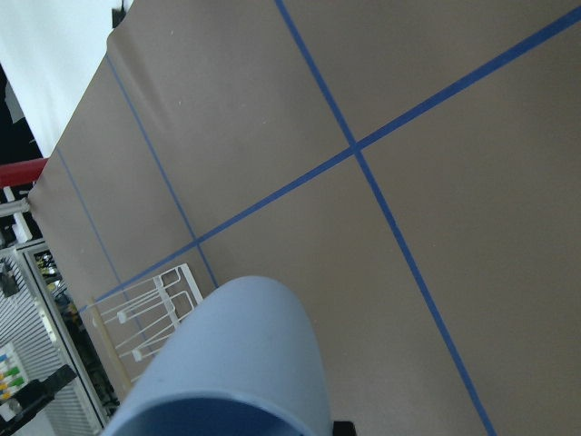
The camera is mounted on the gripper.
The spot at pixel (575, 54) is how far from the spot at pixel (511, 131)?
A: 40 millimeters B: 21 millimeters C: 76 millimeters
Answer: C
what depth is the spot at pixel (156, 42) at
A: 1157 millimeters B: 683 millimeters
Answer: B
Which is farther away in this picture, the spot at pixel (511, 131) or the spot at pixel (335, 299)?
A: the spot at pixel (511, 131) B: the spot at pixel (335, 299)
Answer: B
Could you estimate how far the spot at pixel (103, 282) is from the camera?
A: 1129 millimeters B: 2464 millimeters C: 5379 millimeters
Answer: A
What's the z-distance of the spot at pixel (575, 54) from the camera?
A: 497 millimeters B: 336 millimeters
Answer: B
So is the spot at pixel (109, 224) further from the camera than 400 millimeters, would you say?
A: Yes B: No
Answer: A
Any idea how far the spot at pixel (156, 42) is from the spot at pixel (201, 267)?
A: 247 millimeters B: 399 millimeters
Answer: B
